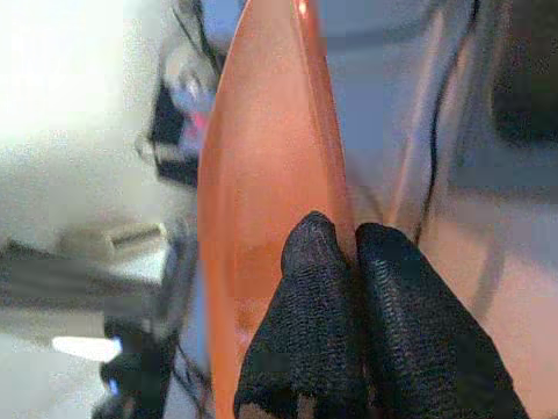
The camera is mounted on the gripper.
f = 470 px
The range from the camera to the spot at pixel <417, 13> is 48 centimeters.
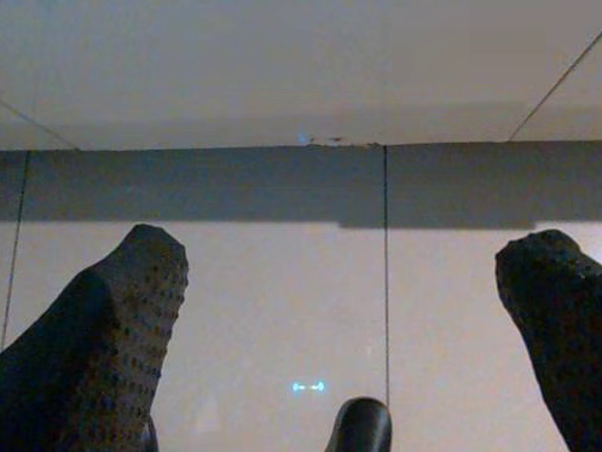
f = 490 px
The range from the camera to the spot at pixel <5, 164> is 81 centimeters.
